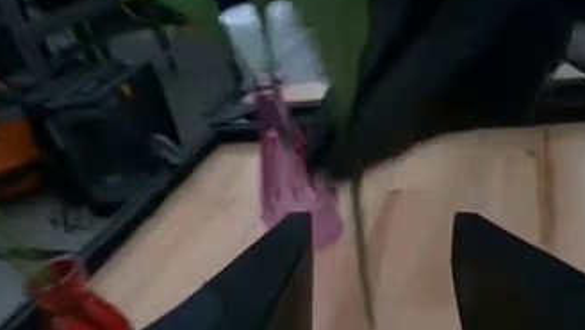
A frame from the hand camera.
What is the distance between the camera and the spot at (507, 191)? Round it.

49 cm

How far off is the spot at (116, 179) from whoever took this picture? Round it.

255 cm

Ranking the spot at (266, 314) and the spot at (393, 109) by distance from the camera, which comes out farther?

the spot at (393, 109)

